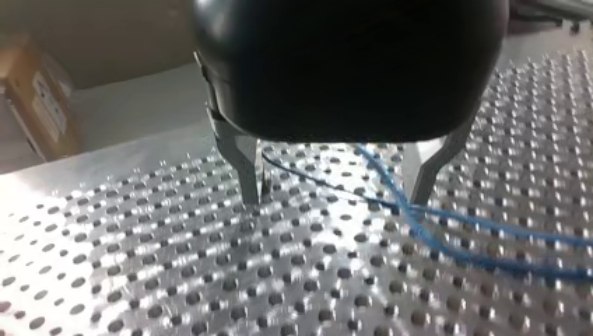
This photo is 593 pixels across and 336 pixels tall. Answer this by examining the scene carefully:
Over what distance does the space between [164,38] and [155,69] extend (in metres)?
0.176

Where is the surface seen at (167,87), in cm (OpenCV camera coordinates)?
(-68.4, -47.8, 217.0)

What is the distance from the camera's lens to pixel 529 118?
33.5 cm

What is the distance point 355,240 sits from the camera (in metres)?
0.249

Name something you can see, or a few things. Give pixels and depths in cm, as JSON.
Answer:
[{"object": "cardboard box", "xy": [42, 105], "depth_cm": 145.4}]

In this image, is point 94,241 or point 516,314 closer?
point 516,314

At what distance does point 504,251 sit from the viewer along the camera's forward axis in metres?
0.232

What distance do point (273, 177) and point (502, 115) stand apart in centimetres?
19.2

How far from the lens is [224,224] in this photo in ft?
0.892

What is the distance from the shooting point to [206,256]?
0.821ft

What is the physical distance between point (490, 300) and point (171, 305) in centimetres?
16.2

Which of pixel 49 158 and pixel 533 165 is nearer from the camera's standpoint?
pixel 533 165

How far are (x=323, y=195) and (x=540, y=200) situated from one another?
13.3 cm

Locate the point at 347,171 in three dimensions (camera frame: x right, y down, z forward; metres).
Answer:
(0.033, -0.007, 0.303)

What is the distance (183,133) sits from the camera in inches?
14.56

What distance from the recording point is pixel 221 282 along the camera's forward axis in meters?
0.234

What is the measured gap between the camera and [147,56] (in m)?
2.337

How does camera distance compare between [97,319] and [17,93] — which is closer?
[97,319]
